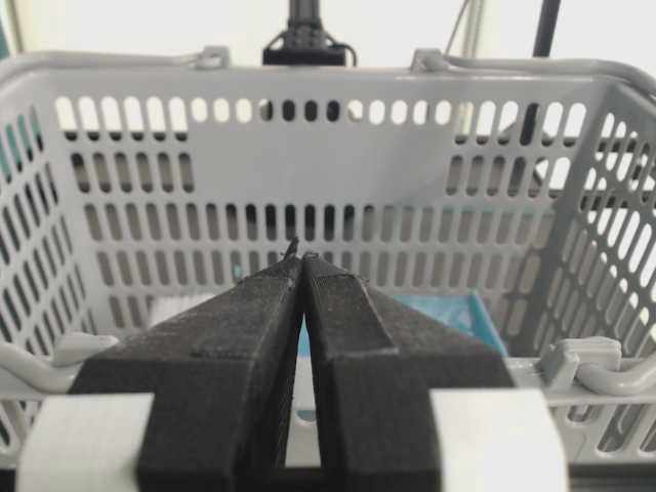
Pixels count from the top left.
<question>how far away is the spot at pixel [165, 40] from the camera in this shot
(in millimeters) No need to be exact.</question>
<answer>985</answer>
